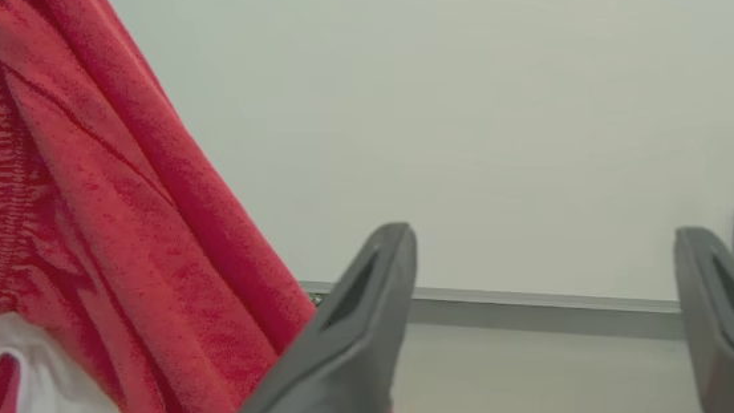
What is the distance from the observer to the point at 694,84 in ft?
2.318

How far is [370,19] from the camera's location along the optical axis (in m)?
0.833

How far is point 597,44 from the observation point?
2.409ft

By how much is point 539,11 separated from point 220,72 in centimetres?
44.7

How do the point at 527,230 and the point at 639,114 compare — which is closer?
the point at 639,114

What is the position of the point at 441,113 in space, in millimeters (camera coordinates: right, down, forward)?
(96, -121, 849)

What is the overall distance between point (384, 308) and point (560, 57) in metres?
0.729

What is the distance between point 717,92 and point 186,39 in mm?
698

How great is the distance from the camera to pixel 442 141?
867 mm

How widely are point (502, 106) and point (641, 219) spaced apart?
0.772ft

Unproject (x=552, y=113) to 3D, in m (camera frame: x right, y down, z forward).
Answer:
(0.230, -0.116, 0.790)

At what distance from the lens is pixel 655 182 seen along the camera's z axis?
77.2 centimetres

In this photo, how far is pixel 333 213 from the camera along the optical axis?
0.980 m

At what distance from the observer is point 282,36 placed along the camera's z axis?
89.3 cm

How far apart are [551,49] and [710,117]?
0.689ft

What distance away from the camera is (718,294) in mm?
86

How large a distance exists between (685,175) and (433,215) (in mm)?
346

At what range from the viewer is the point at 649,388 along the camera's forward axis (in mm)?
792

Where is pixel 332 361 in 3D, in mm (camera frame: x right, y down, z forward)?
(-4, 20, 86)
